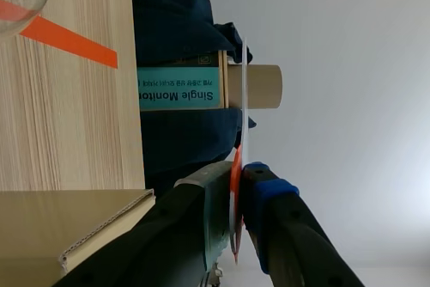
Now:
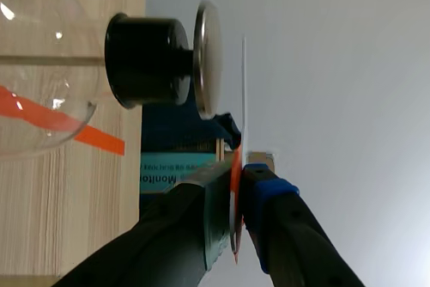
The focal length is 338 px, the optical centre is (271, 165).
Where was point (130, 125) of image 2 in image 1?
[121, 35]
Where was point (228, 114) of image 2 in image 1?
[230, 23]
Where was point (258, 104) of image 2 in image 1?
[263, 14]
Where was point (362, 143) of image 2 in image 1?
[376, 56]
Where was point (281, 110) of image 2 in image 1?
[289, 20]
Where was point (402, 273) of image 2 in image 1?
[410, 190]
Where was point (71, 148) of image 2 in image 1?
[53, 57]
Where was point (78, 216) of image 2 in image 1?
[73, 133]
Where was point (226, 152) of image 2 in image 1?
[229, 65]
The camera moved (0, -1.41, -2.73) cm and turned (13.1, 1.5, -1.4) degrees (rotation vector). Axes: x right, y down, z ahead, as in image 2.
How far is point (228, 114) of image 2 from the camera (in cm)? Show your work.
Match in image 1: (230, 23)
Lens distortion: small
With the camera's turn undone = (230, 23) rotated by (-13.1, -1.5, 1.4) degrees = (226, 106)
Shift in y = 106 − 114 = -8 px, too small to triangulate
Depth by eye ≈ 69.9 cm
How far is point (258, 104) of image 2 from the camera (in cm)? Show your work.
Match in image 1: (263, 14)
Lens distortion: small
With the camera's turn undone = (263, 14) rotated by (-13.1, -1.5, 1.4) degrees = (258, 99)
Shift in y = 99 − 104 = -5 px, too small to triangulate
Depth by eye ≈ 105.3 cm
